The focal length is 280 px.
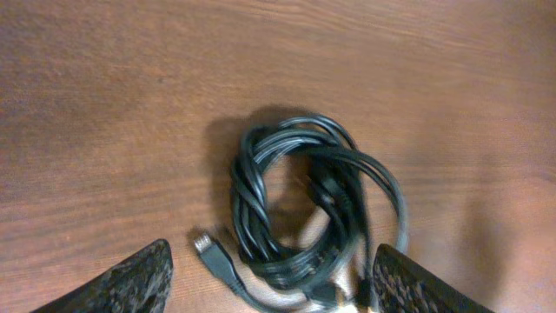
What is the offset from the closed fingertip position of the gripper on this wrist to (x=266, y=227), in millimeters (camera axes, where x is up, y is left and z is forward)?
(-12, 7, 87)

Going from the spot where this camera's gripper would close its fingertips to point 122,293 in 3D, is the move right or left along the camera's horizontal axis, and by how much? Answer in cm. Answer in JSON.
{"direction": "left", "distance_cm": 3.6}

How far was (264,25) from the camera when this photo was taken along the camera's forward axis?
0.761 feet

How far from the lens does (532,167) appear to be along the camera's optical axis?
0.366m

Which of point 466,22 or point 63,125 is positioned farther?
point 466,22

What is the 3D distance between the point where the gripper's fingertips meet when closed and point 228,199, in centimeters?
10.7

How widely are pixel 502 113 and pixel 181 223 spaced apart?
0.405m

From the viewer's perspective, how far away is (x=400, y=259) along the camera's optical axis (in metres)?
0.082

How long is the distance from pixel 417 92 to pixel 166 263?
0.293 metres

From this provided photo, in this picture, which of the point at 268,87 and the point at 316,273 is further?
the point at 268,87

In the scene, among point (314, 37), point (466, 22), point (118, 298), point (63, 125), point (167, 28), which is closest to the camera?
point (118, 298)

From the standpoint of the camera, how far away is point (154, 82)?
18.9 cm

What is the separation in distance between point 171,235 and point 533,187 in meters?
0.438

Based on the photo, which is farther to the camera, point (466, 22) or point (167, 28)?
point (466, 22)

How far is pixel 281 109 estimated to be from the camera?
8.87 inches

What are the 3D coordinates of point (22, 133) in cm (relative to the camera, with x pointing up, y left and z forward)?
(1.3, 14.3, 15.5)

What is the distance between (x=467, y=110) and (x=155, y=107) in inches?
13.23

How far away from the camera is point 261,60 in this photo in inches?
8.86

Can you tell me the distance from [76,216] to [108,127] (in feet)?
0.181

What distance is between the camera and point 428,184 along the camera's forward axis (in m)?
0.282

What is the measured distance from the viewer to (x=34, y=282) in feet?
0.485

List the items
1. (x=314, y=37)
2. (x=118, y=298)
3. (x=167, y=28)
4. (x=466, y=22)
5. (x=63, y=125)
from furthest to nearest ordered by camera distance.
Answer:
(x=466, y=22), (x=314, y=37), (x=167, y=28), (x=63, y=125), (x=118, y=298)

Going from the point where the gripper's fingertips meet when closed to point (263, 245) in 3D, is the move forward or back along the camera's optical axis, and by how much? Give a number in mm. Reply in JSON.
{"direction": "forward", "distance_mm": 84}

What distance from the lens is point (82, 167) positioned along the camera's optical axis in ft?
0.539

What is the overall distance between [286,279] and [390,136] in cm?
17.0

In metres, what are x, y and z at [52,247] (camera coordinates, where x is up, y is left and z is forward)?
(-0.049, 0.124, 0.153)

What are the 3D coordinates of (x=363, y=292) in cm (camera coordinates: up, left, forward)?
(-10.7, -6.8, 22.3)
